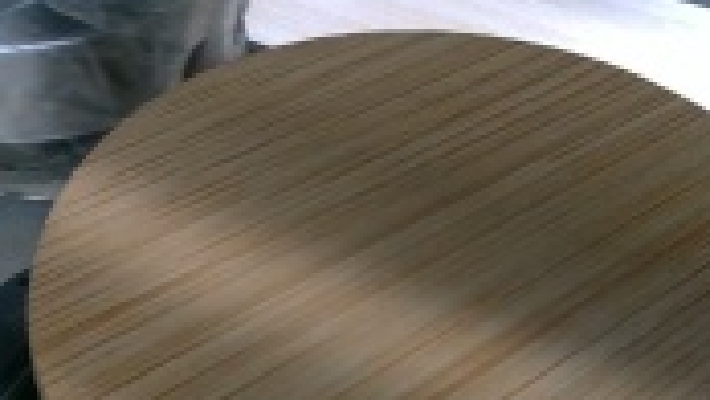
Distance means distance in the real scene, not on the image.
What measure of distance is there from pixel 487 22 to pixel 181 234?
0.29 meters

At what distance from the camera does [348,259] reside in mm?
62

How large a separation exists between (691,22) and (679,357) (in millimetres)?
312

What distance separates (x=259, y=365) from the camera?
0.179 feet

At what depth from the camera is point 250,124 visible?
7.2 cm

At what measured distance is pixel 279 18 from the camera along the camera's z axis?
1.085 feet

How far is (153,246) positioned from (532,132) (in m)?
0.03

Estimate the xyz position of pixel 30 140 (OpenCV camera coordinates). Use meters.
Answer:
(-0.041, -0.007, 0.110)

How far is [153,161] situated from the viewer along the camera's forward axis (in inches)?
2.71

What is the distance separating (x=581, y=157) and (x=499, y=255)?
1.3cm

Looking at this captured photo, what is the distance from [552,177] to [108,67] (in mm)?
60

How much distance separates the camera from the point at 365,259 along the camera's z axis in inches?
2.44

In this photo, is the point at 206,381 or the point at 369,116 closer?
the point at 206,381

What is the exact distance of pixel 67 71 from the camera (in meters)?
0.11

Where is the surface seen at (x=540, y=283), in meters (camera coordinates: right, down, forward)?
(0.013, 0.006, 0.061)

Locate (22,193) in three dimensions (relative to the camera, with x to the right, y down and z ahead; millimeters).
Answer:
(-44, -1, 115)

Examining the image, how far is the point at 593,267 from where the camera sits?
62mm

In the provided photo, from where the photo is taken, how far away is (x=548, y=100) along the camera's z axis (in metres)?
0.08
